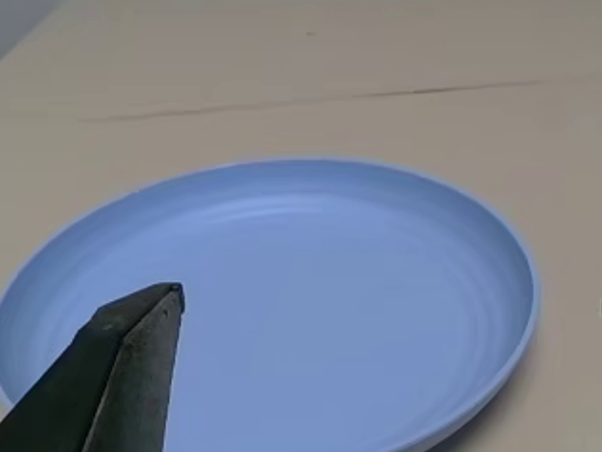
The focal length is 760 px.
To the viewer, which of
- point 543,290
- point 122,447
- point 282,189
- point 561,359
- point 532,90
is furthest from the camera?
point 532,90

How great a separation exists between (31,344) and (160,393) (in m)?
0.17

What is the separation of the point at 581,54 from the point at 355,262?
0.31 m

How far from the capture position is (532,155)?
1.281 ft

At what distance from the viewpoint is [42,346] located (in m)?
0.27

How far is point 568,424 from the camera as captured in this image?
8.86 inches

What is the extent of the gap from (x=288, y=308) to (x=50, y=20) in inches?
23.69

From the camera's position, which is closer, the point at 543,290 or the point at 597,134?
the point at 543,290

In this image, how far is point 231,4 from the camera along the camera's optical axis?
745 millimetres

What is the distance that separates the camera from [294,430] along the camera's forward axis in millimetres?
226

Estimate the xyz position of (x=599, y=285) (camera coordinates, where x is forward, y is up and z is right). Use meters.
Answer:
(0.285, -0.023, 0.116)

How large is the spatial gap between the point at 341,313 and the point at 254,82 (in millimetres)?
292

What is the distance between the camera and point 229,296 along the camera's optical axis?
29.2 centimetres

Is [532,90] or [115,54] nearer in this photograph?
[532,90]

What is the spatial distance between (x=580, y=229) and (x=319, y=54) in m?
0.31

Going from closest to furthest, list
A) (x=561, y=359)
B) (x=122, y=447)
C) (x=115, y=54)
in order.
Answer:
(x=122, y=447) < (x=561, y=359) < (x=115, y=54)

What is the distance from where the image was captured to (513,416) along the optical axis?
23.0 cm

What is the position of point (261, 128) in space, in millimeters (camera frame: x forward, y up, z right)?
(456, 59, -23)

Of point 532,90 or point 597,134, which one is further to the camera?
point 532,90

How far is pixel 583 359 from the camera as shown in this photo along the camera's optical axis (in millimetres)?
250

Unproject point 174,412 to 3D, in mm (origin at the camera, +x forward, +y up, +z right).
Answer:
(237, -59, -40)

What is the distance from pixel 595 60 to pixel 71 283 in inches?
15.28

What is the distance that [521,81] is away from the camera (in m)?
0.49
